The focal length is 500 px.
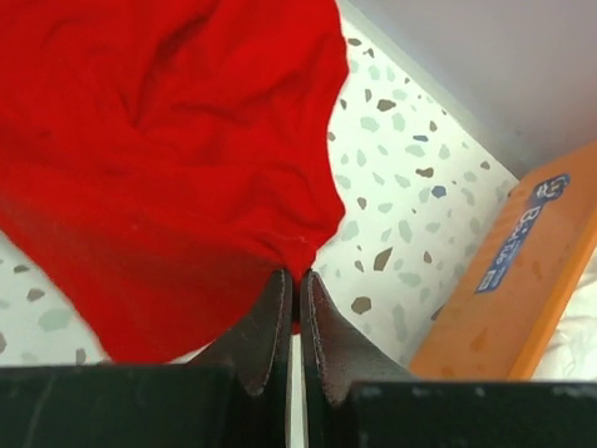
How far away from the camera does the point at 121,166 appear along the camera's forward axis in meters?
0.367

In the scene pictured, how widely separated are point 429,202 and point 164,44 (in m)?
0.271

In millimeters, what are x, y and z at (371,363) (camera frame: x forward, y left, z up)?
(81, -12, -23)

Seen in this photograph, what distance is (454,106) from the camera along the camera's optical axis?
1.622ft

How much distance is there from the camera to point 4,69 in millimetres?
362

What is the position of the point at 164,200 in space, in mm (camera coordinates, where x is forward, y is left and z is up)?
(365, 99, 18)

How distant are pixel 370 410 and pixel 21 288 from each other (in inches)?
14.44

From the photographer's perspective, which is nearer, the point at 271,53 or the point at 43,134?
the point at 43,134

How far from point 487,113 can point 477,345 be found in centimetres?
27.4

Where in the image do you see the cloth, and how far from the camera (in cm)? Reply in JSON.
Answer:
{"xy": [129, 102], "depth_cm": 38.6}

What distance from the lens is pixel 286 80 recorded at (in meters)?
0.425

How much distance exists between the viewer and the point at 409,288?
1.430 ft

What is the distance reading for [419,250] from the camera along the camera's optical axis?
447 mm

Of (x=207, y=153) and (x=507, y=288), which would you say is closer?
(x=507, y=288)

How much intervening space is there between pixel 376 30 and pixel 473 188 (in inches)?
7.19

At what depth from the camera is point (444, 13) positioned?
448 millimetres

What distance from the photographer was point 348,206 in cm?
43.3

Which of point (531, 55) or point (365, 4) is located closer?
point (531, 55)
